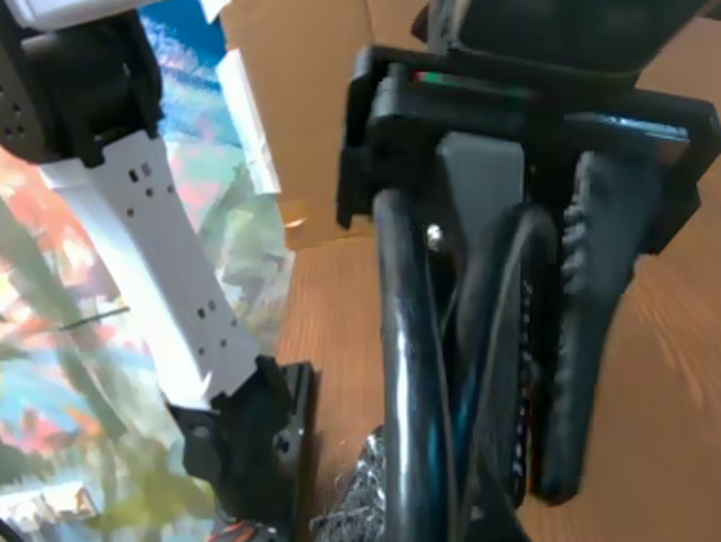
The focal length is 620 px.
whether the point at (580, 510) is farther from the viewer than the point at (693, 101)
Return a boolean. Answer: true
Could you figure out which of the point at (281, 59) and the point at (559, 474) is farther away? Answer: I think the point at (281, 59).
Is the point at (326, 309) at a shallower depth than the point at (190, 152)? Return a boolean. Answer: true
